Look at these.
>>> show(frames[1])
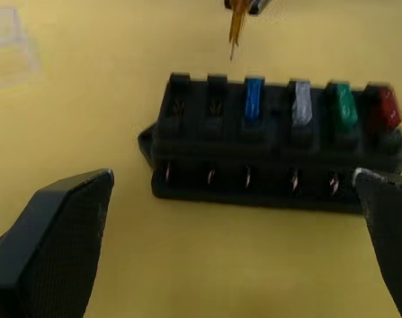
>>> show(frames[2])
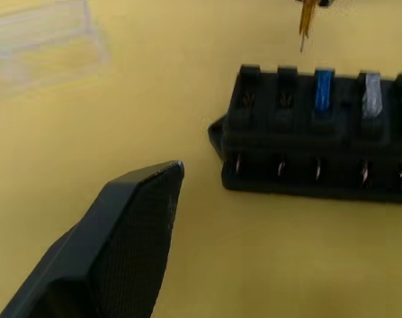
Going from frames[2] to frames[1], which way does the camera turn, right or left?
right
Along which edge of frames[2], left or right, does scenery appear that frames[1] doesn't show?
left
